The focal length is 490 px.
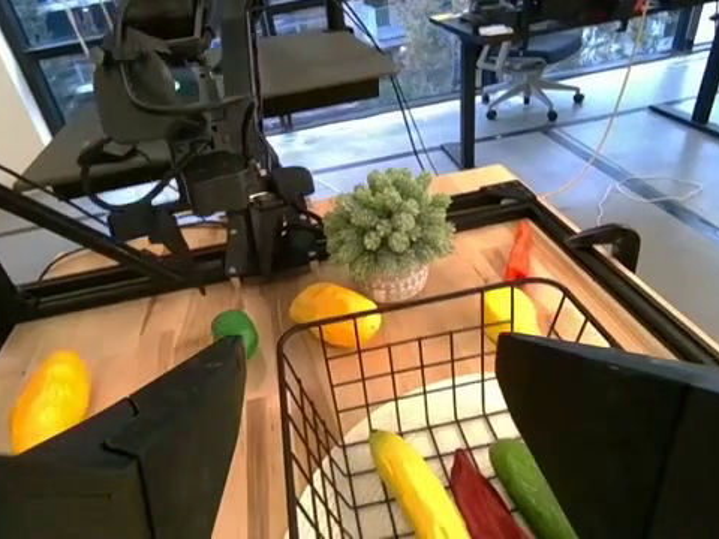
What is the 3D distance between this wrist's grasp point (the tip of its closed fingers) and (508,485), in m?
0.307

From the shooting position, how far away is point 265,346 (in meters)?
0.537

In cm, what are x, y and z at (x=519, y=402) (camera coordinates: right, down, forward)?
(3.1, 2.6, 9.6)

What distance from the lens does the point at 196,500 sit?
7.4cm

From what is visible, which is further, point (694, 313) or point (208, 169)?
point (694, 313)

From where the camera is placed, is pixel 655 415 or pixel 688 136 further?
pixel 688 136

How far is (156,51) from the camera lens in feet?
1.122

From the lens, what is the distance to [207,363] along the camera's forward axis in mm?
87

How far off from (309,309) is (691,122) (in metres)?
3.448

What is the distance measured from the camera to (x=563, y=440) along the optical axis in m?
0.082

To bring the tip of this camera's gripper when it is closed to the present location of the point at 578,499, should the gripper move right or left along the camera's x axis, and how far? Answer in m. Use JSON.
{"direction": "right", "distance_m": 0.032}

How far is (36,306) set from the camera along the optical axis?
62.5 cm

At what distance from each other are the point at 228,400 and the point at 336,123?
150.73 inches

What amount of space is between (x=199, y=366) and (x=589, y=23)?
2578 mm

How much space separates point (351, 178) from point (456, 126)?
3.256ft

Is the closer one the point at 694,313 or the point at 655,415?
the point at 655,415

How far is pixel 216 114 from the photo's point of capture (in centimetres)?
40.0

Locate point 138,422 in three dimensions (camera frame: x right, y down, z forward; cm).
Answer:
(-3.0, 2.1, 6.3)

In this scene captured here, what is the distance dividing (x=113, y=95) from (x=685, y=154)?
3184 millimetres

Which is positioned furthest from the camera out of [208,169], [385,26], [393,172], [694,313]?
[385,26]

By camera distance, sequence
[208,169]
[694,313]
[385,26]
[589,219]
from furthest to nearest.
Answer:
1. [385,26]
2. [589,219]
3. [694,313]
4. [208,169]

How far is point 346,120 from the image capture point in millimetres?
3737

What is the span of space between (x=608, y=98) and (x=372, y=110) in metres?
1.728

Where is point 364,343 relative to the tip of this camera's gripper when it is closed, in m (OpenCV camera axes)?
(0.002, 0.061, 0.411)

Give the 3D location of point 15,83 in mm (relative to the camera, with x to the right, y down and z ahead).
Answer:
(-2244, -1218, 2978)

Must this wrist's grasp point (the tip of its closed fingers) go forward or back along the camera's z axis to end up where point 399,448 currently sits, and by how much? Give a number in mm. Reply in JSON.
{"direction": "forward", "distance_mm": 264}

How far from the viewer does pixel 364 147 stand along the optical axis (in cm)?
329.4
